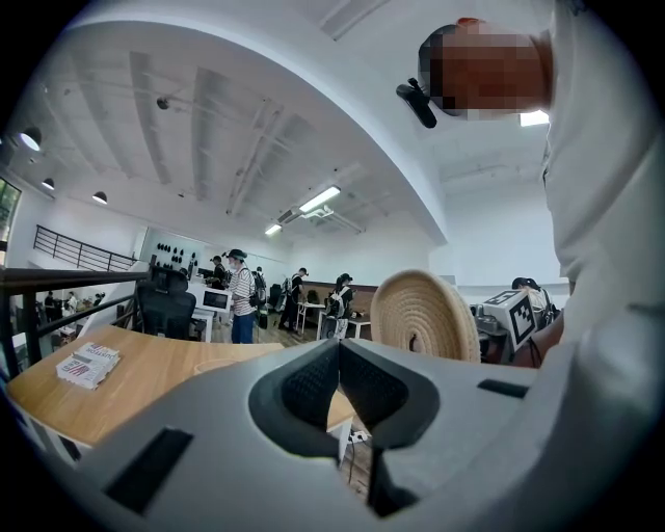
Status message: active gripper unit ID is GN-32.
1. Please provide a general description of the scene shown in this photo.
The photo is a wide-angle view of a bright indoor room with white walls, ceiling lights and several people standing in the background. A wooden table with a white and red printed item on it is at the left, and a round, tan woven object stands near the centre right. A person in a light-coloured top, whose face is pixelated, is close to the camera on the right.
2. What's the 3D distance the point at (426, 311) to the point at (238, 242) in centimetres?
About 630 centimeters
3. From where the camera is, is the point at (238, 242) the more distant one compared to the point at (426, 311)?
Yes
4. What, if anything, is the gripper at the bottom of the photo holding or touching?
The gripper does not appear to be holding anything between its jaws.
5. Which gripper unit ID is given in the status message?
GN-32
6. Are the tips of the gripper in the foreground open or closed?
Closed, or nearly so.
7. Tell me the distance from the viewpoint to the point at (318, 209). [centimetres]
About 319 centimeters
